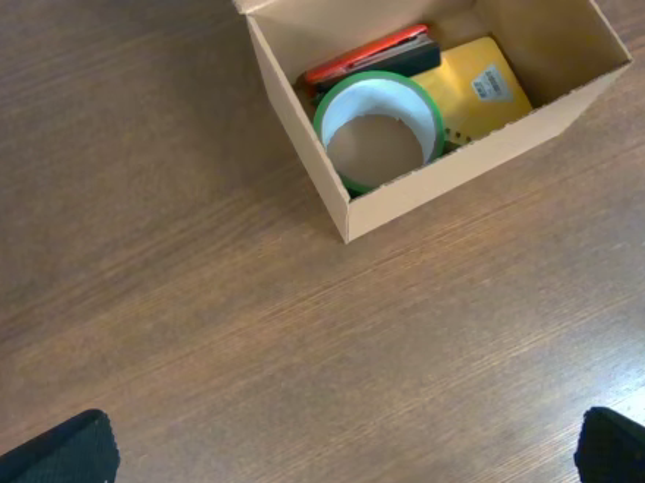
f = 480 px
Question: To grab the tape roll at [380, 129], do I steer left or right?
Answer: Right.

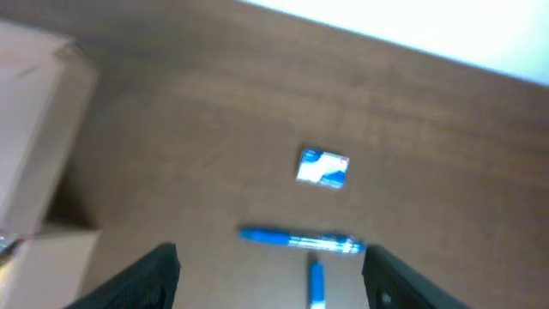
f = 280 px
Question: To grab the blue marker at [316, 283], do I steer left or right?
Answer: Right.

